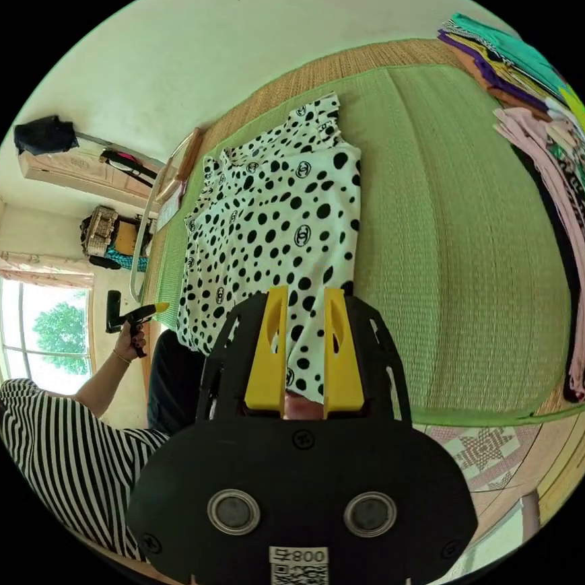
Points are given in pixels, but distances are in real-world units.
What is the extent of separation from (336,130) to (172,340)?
0.659 metres

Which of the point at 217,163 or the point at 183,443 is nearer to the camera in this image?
the point at 183,443

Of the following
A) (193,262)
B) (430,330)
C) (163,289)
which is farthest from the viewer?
(163,289)

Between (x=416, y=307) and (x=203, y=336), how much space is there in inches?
16.27

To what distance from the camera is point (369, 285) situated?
0.216 meters

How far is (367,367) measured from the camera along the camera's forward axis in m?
0.069

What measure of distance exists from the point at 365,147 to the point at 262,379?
1.110 feet

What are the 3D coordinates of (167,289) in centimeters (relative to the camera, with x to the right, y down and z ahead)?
(-46.0, -1.3, 61.5)

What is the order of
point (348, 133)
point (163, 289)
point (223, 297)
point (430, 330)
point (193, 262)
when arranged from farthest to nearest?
1. point (163, 289)
2. point (193, 262)
3. point (223, 297)
4. point (348, 133)
5. point (430, 330)

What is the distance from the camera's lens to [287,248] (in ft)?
0.959

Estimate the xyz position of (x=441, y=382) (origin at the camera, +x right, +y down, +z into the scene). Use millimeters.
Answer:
(159, 96, 149)

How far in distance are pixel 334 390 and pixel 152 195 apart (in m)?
1.273

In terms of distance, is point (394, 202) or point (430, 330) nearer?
point (430, 330)

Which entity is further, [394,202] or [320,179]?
[320,179]

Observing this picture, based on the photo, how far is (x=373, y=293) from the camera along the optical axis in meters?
0.213

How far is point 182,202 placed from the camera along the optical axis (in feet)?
2.183

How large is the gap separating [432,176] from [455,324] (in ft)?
0.618

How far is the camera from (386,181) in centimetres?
21.4

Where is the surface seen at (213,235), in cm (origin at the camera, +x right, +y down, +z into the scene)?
(-20.4, -14.3, 44.8)

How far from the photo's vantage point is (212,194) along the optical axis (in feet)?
1.589

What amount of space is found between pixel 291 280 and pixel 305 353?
107mm

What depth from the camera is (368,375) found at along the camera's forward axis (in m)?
0.066

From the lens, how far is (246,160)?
397mm
